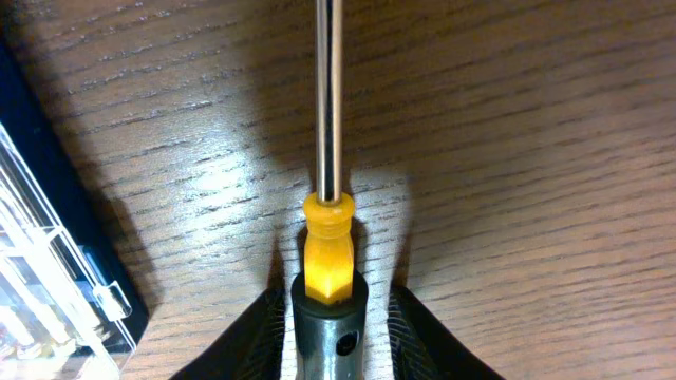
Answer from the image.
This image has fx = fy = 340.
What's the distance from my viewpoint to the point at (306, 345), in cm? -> 8
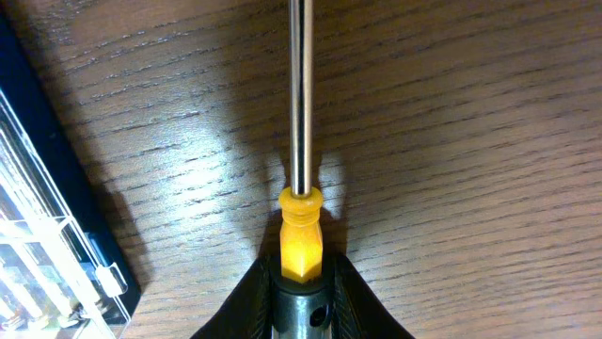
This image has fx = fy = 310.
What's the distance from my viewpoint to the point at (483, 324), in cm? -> 11
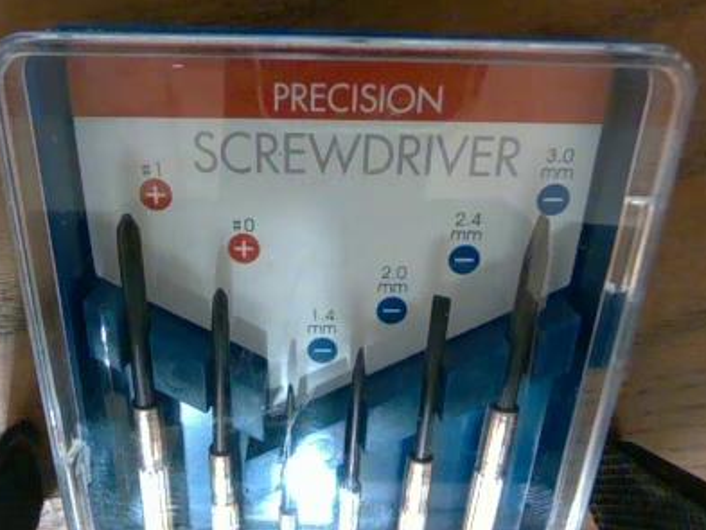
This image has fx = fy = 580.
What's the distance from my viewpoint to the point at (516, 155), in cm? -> 7
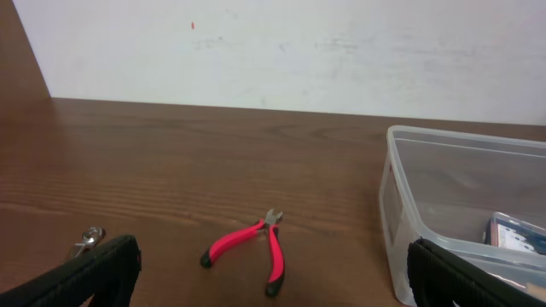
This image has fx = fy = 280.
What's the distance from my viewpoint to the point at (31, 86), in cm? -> 59
